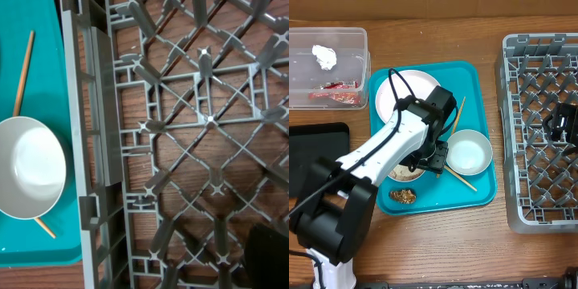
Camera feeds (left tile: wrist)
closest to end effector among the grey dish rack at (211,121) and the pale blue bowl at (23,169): The grey dish rack.
